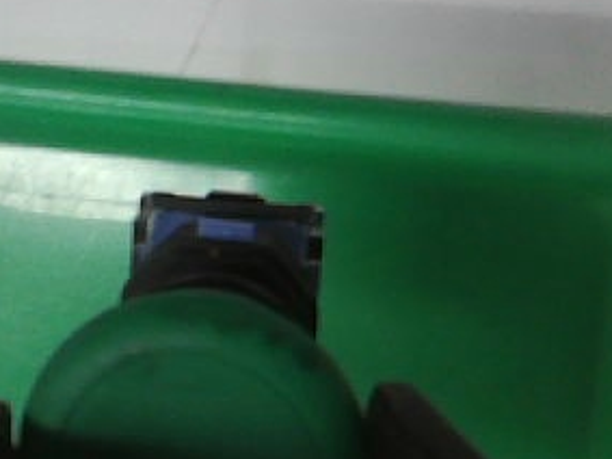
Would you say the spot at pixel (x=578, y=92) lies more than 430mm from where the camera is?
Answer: No
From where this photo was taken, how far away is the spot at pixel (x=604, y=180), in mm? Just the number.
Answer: 254
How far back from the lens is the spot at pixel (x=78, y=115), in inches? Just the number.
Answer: 10.0
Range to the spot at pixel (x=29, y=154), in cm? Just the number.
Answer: 28.1
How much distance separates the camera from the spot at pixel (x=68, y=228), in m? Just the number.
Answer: 0.285
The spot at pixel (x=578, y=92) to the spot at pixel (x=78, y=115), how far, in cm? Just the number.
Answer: 12.4
